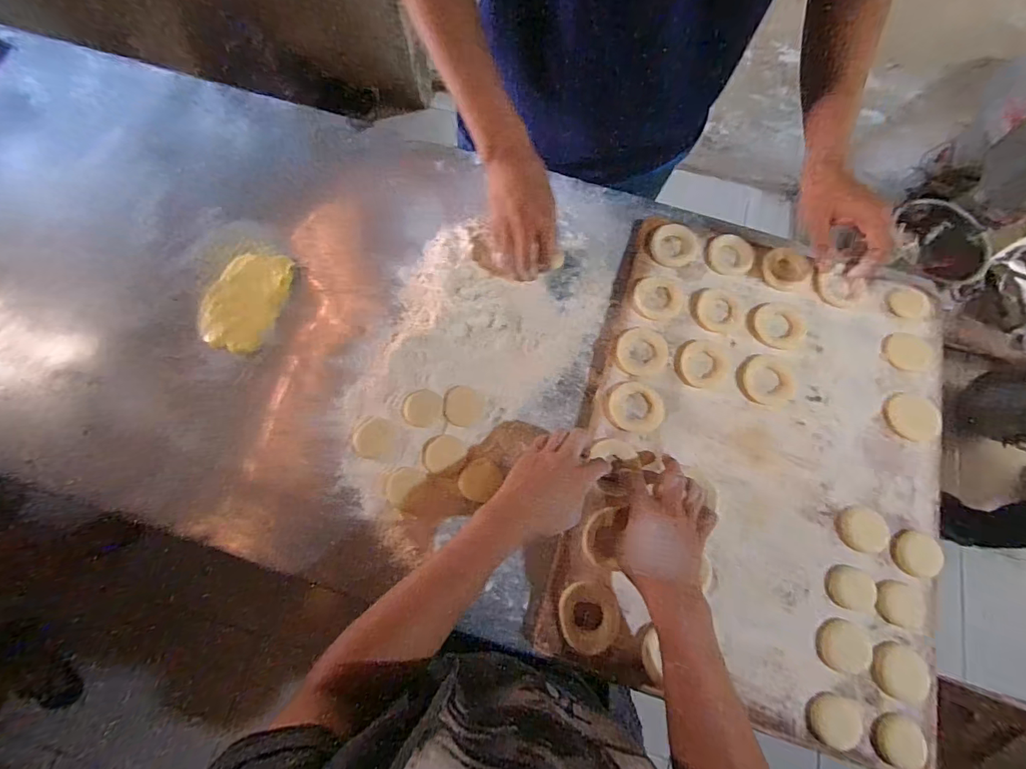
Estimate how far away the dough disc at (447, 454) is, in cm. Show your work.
Opposite edges: (422, 452), (467, 451)
Physical size ≈ 5.6 cm
Size in pixels = sqrt((467 - 422)^2 + (452 - 451)^2) = 45 px
Focal length ≈ 450 px
Depth = focal length * physical size / size in pixels = 450 * 5.6 / 45 = 56.0 cm
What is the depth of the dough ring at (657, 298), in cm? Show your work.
Opposite edges: (630, 298), (684, 298)
Physical size ≈ 7.4 cm
Size in pixels = 684 - 630 = 54 px
Depth = focal length * physical size / size in pixels = 450 * 7.4 / 54 = 61.7 cm
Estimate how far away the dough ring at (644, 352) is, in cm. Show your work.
Opposite edges: (613, 353), (668, 353)
Physical size ≈ 7.3 cm
Size in pixels = 668 - 613 = 55 px
Depth = focal length * physical size / size in pixels = 450 * 7.3 / 55 = 59.7 cm
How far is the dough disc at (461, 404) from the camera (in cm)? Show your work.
Opposite edges: (463, 385), (463, 427)
Physical size ≈ 5.4 cm
Size in pixels = 427 - 385 = 42 px
Depth = focal length * physical size / size in pixels = 450 * 5.4 / 42 = 57.9 cm
